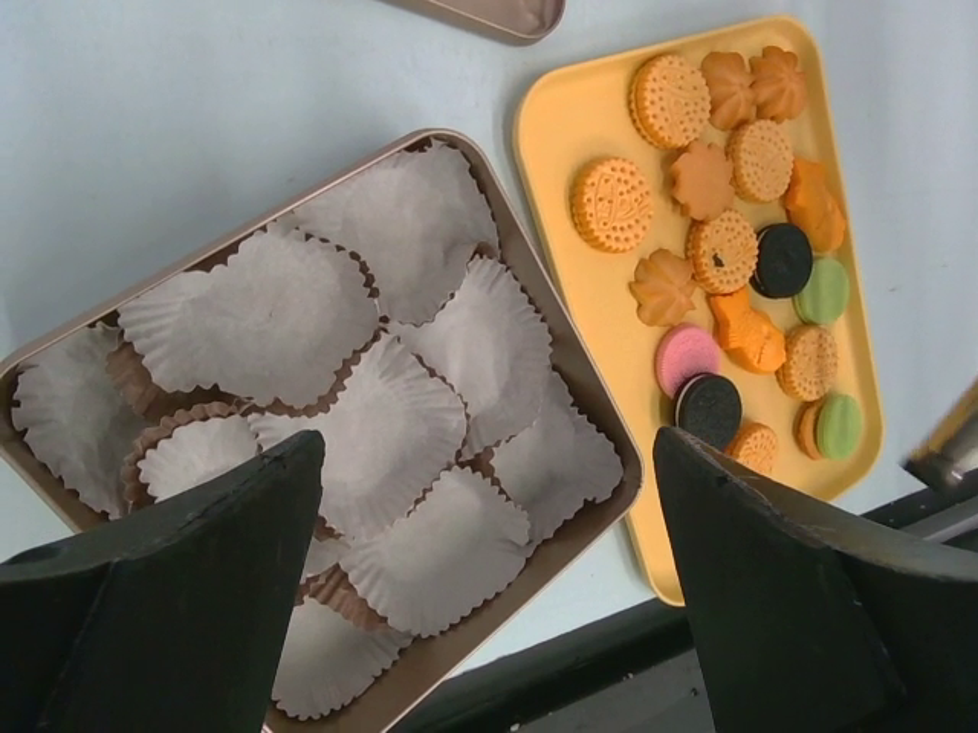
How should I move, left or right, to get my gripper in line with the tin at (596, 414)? Right, I think.
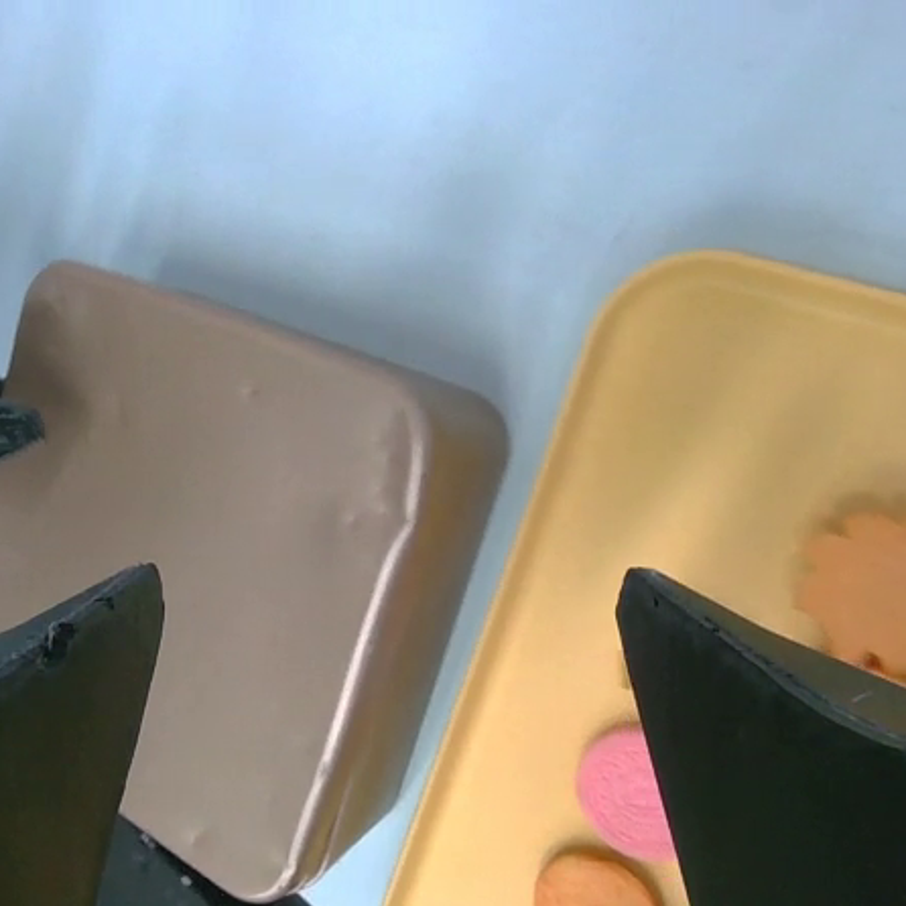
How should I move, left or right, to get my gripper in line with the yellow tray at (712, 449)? Right, I think.
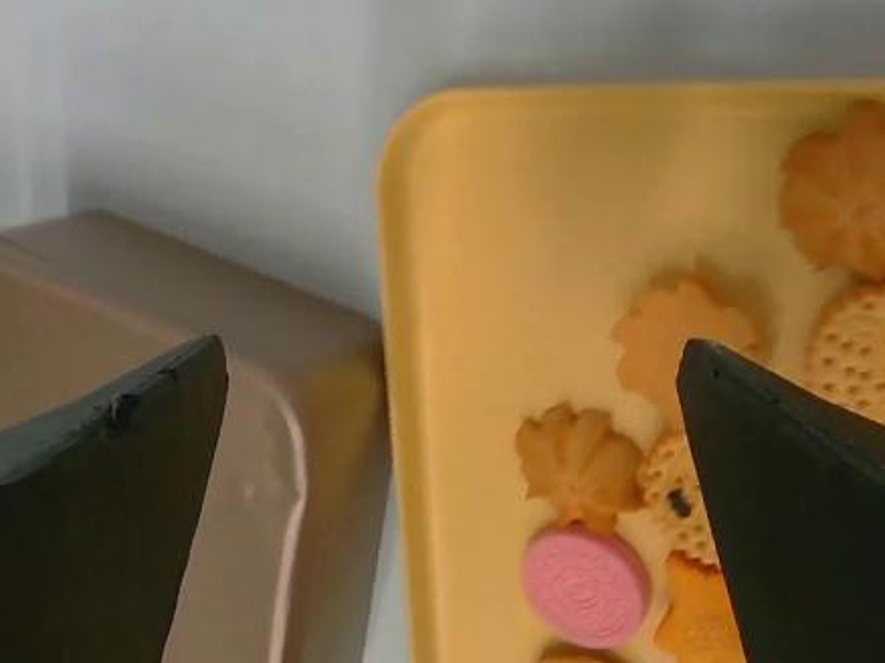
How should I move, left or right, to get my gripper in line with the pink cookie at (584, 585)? Right, I think.
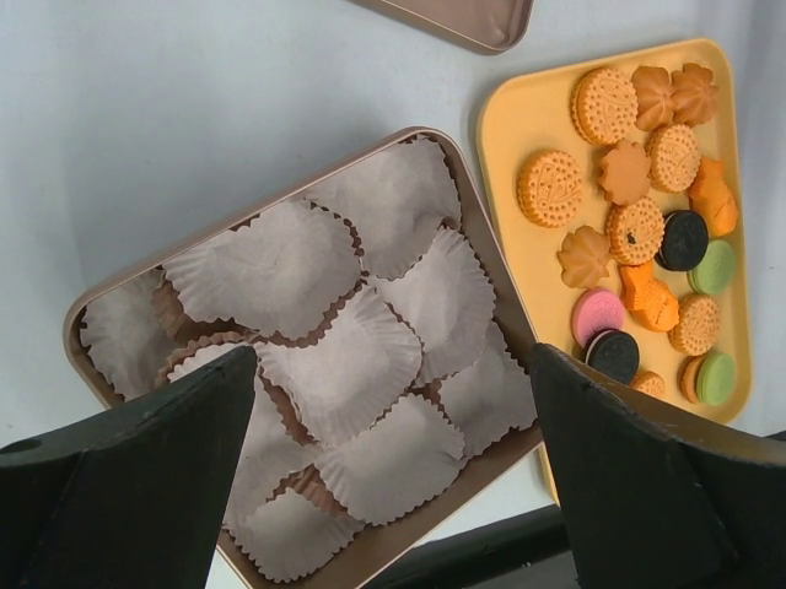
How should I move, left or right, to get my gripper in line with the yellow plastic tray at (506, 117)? Right, I think.
